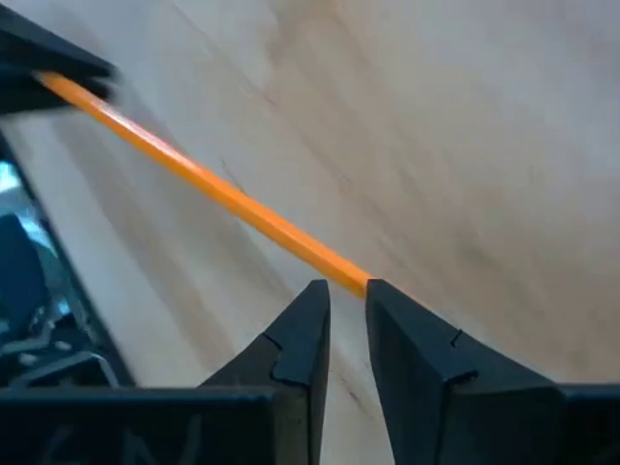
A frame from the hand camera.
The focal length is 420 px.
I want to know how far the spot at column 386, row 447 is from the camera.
About 5.1 in
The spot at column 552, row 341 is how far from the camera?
About 3.7 in
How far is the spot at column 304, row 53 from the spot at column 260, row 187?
About 1.9 in
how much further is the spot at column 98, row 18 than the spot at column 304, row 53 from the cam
About 3.4 in
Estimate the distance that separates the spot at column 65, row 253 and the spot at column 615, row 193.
About 12.1 in
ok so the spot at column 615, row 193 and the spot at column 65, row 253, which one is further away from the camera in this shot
The spot at column 65, row 253
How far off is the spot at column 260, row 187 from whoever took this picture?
About 6.0 in
